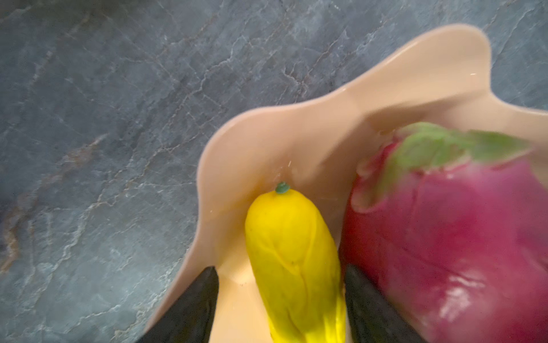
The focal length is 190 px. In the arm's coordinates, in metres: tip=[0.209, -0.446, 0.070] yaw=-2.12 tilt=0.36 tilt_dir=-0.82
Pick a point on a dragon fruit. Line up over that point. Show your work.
Dragon fruit: at (446, 226)
Where the gripper would land: (274, 280)
Error right in the picture ~ 0.055 m
Error up in the picture ~ 0.036 m
Picture right, in the arm's axes = (cos(yaw), sin(yaw)) = (cos(-2.12), sin(-2.12)) = (-0.522, -0.853)
Picture up, in the arm's axes = (-sin(yaw), cos(yaw)) = (0.853, -0.522)
Move = error right * picture right + error up * picture up = 0.055 * (-0.522, -0.853) + 0.036 * (0.853, -0.522) = (0.002, -0.066) m
Target = tip + move = (0.209, -0.446) + (0.002, -0.066) = (0.211, -0.512) m
Length of the move = sqrt(0.002**2 + (-0.066)**2) = 0.066 m
Lined up to begin with (within 0.02 m)? 0.066 >= 0.02, so no
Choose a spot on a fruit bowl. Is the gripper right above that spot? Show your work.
Fruit bowl: at (334, 141)
Where the gripper would land: (274, 280)
Error right in the picture ~ 0.035 m
Error up in the picture ~ 0.063 m
Picture right, in the arm's axes = (cos(yaw), sin(yaw)) = (cos(-2.12), sin(-2.12)) = (-0.522, -0.853)
Picture up, in the arm's axes = (-sin(yaw), cos(yaw)) = (0.853, -0.522)
Move = error right * picture right + error up * picture up = 0.035 * (-0.522, -0.853) + 0.063 * (0.853, -0.522) = (0.035, -0.063) m
Target = tip + move = (0.209, -0.446) + (0.035, -0.063) = (0.244, -0.509) m
Length of the move = sqrt(0.035**2 + (-0.063)**2) = 0.072 m
Lined up (within 0.02 m)? 0.072 >= 0.02, so no
